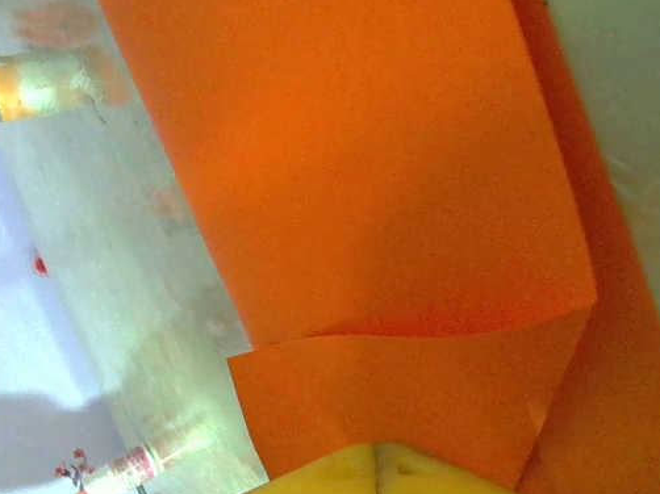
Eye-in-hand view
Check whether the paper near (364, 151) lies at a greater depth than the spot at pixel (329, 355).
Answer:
No
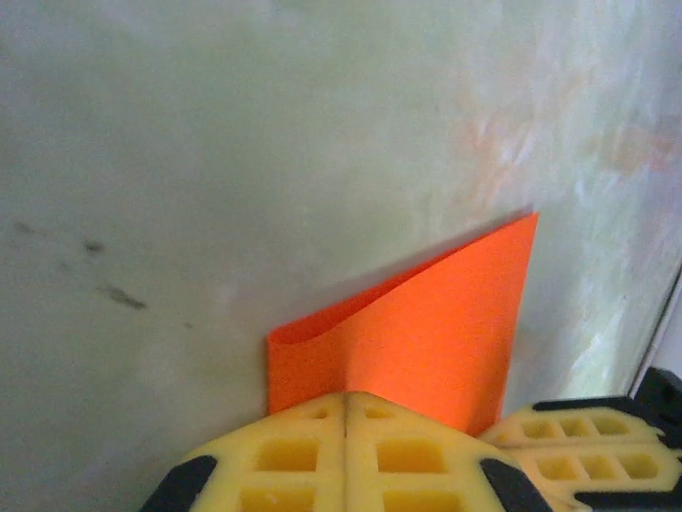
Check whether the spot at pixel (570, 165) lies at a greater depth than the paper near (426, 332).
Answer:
Yes
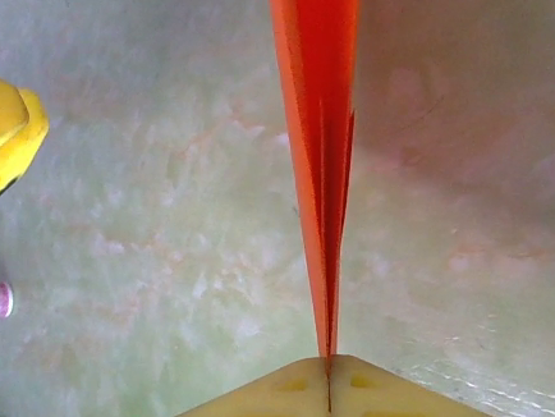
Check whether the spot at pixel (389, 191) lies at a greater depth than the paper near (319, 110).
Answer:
Yes
